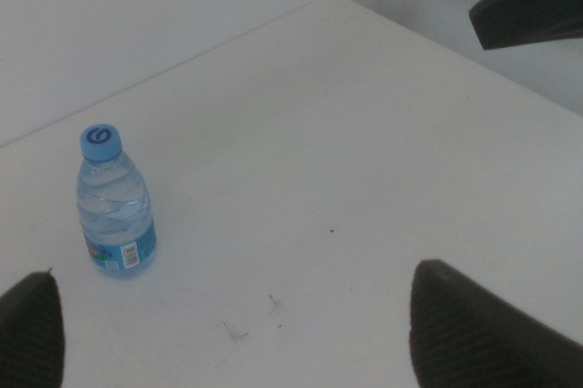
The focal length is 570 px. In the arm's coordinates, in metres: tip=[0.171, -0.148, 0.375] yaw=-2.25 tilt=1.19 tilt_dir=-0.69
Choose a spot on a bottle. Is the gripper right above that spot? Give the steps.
Bottle: at (115, 202)
Where the gripper would land: below the image
Error right in the image ≈ -0.090 m
Error up in the image ≈ 0.260 m
Image right, in the arm's axes = (cos(yaw), sin(yaw)) = (cos(-2.25), sin(-2.25)) = (-0.628, -0.778)
Image up, in the arm's axes = (-sin(yaw), cos(yaw)) = (0.778, -0.628)
Move = error right × image right + error up × image up = -0.090 × (-0.628, -0.778) + 0.260 × (0.778, -0.628) = (0.259, -0.093) m
New position = tip + move = (0.171, -0.148) + (0.259, -0.093) = (0.430, -0.241) m
Length of the move = √(0.259² + (-0.093)²) = 0.275 m
Lined up (within 0.02 m)? 0.275 ≥ 0.02, so no
